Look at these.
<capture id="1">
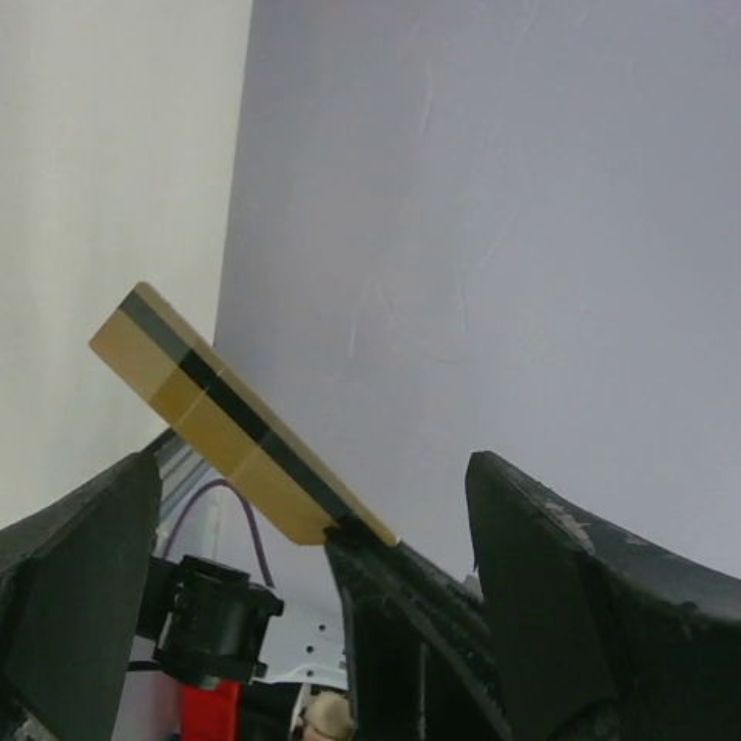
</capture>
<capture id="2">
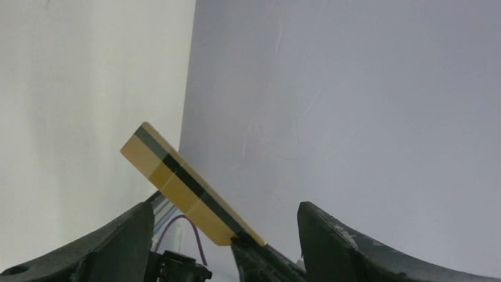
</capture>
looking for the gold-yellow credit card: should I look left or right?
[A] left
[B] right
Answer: A
